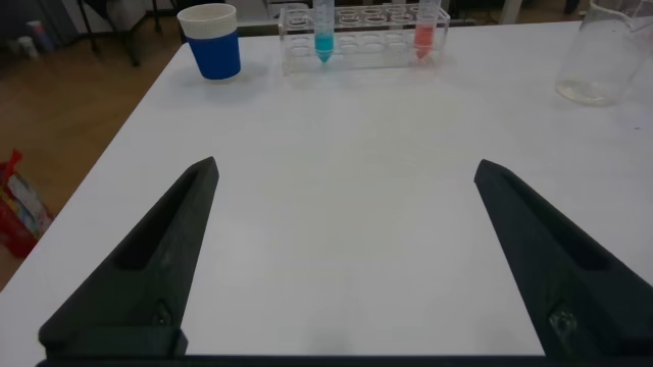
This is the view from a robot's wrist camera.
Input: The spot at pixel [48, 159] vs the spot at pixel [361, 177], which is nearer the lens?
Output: The spot at pixel [361, 177].
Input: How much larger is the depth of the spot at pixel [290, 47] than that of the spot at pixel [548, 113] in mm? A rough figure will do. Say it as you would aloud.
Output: Ninety-nine millimetres.
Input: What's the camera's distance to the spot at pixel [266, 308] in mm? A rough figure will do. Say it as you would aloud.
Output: Two hundred thirty-seven millimetres.
